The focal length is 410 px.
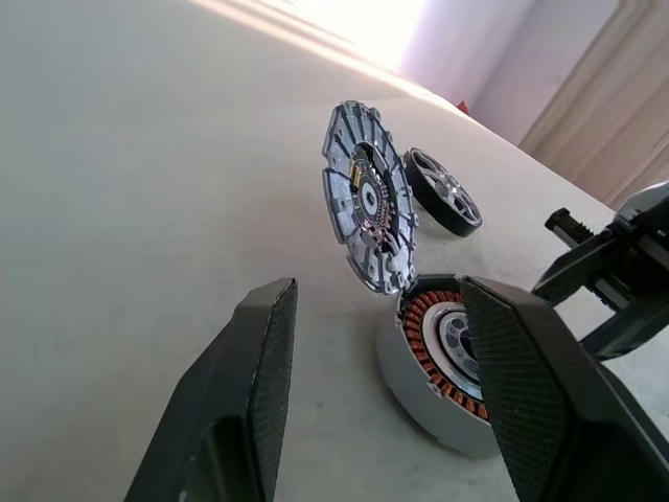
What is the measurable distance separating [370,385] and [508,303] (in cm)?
11.9

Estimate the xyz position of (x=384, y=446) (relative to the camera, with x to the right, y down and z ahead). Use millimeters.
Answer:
(19, 78, 166)

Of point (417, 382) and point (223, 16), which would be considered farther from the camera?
point (223, 16)

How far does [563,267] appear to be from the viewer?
0.21m

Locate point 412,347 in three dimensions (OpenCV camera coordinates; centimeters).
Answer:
(3.4, 4.2, 18.4)

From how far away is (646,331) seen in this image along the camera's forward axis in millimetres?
175

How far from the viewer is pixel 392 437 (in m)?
0.17

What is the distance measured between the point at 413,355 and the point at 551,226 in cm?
13.0

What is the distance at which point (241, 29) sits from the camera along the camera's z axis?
1.696ft

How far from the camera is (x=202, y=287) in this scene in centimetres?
18.5

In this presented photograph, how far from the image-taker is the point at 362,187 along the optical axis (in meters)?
0.19

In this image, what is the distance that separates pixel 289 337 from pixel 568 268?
169 millimetres

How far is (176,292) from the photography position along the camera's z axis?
17.6 centimetres

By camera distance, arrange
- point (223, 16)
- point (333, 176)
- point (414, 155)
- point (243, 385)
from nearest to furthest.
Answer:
point (243, 385), point (333, 176), point (414, 155), point (223, 16)

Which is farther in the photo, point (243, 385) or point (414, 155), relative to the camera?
point (414, 155)

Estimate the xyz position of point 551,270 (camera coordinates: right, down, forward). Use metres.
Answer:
(0.109, 0.008, 0.208)

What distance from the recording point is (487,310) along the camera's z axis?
8.9 centimetres

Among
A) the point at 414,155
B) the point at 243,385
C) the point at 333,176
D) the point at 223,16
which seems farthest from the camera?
the point at 223,16

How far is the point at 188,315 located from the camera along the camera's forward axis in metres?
0.17

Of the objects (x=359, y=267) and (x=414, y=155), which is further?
(x=414, y=155)

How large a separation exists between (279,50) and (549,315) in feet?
1.75

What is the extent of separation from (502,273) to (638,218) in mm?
128

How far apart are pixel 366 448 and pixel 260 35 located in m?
0.53
